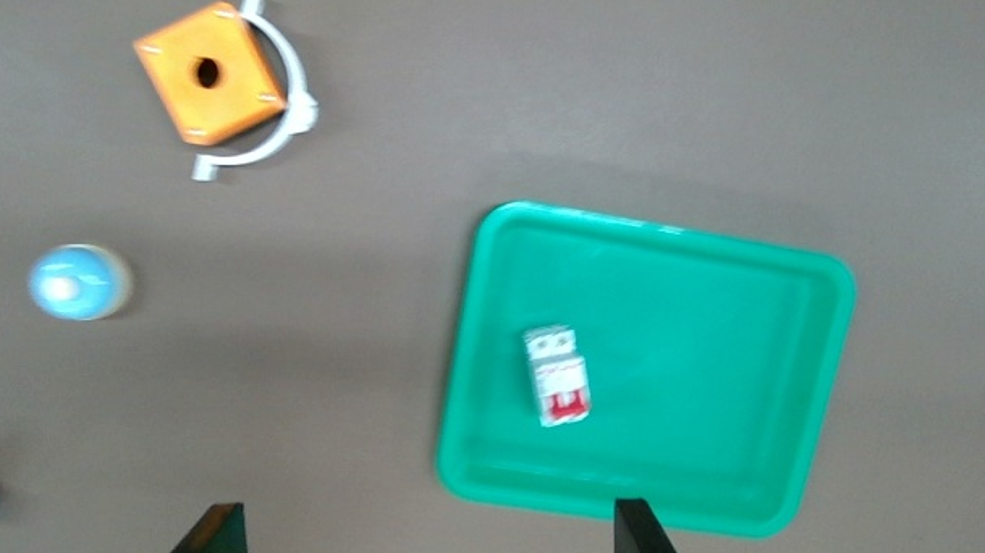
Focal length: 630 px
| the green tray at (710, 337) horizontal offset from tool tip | Right: 23 cm. |
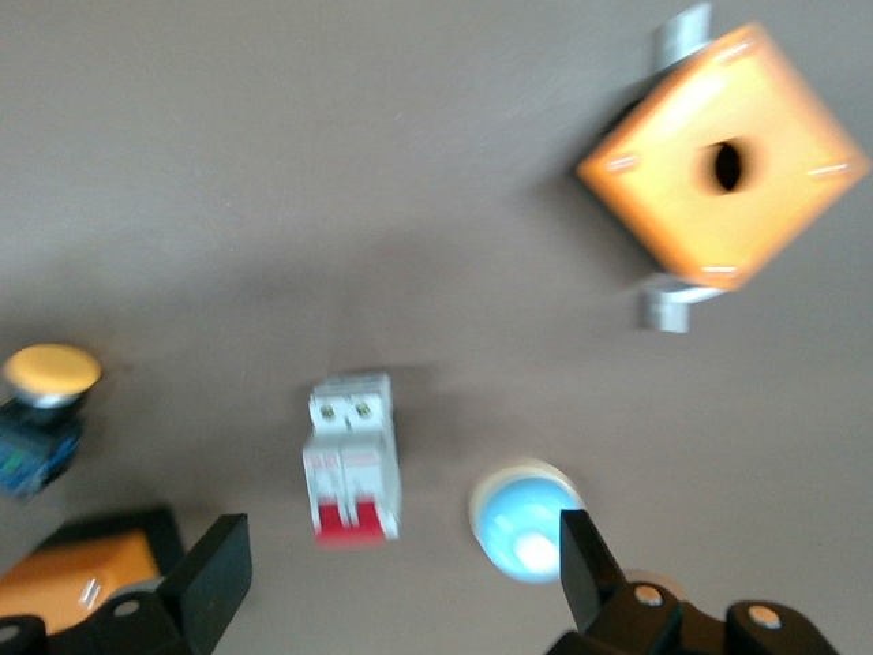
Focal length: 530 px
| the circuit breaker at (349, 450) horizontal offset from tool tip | Left: 3 cm. |
